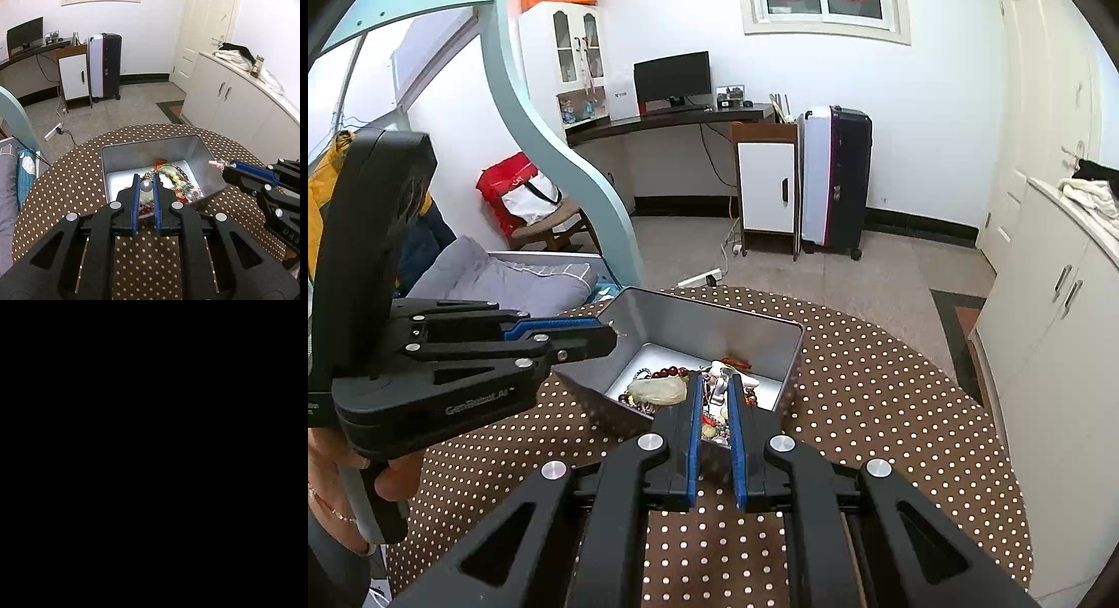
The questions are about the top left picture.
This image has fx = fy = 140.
the depth at pixel [79, 100]? Roughly is fine.
150 centimetres.
Estimate depth: pixel [103, 102]. Roughly is fine.
153 centimetres.
In this photo, does the round brown polka-dot table at [64, 185] lie less than 30 centimetres from the point the shot was taken from?
Yes.
Which of the two, the power strip at [53, 132] or the silver tin box at [145, 145], is further from the camera?
The power strip.
When you look at this photo, can you tell me which of the two, pixel [175, 142] or pixel [87, 60], is positioned farther away from the camera that took it?
Pixel [87, 60].
Work out how far pixel [50, 205] is from the camera's viewpoint. Roughly is fine.
16 centimetres.
Can you tell how far pixel [150, 153] is from the camera? Roughly is fine.
20 centimetres.
